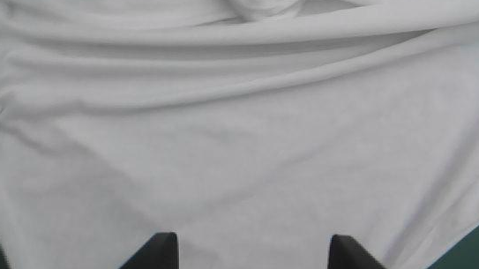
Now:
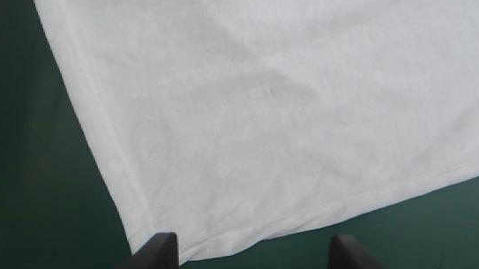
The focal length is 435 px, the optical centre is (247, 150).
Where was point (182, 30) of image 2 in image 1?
[106, 214]
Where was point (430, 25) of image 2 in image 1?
[300, 195]
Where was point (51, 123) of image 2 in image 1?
out of view
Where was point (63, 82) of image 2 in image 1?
[8, 263]
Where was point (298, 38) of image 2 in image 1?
[200, 214]
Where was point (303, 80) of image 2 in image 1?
[206, 248]
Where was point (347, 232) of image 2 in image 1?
out of view
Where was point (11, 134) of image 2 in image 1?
out of view
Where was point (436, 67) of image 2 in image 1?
[309, 228]
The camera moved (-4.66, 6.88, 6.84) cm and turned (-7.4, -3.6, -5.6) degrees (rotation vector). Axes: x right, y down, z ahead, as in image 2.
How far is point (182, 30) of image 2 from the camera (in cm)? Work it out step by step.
Match in image 1: (106, 214)
Lens distortion: small
Without the rotation = (106, 214) rotated by (7.4, 3.6, 5.6) degrees = (134, 144)
Parallax in y = 144 - 30 = 114 px
Pixels from centre = 144 - 150 = -6 px
Depth = (focal length * move down - pixels from centre * move ahead) / parallax = (435 * 6.88 - (-6) * 6.84) / 114 = (2992.8 - (-41.04)) / 114 = 3033.84 / 114 = 26.6 cm
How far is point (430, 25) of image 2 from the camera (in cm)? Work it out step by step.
Match in image 1: (300, 195)
Lens distortion: small
Without the rotation = (300, 195) rotated by (7.4, 3.6, 5.6) degrees = (326, 145)
Parallax in y = 145 - 25 = 120 px
Pixels from centre = 145 - 150 = -5 px
Depth = (focal length * move down - pixels from centre * move ahead) / parallax = (435 * 6.88 - (-5) * 6.84) / 120 = (2992.8 - (-34.2)) / 120 = 3027 / 120 = 25.2 cm
